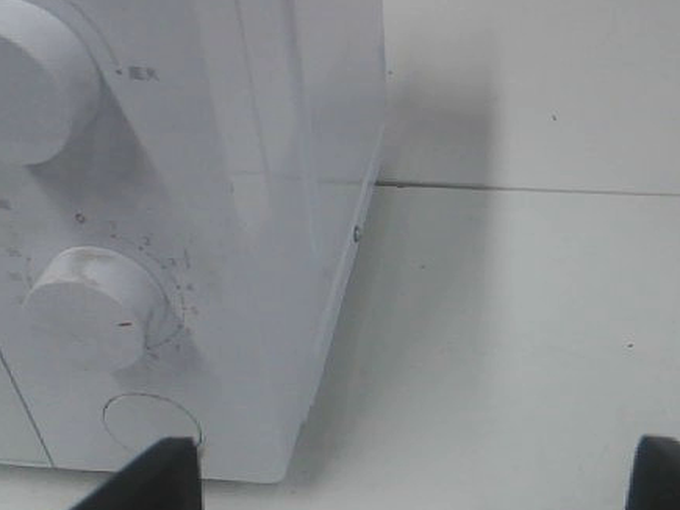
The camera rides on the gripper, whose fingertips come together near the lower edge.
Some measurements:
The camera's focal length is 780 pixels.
Estimate how far from the lens the round button at pixel [8, 79] is. Report lengths in mm.

About 187 mm

Lateral shift needed to align the end effector with the round button at pixel [8, 79] in mm?

Left by 94 mm

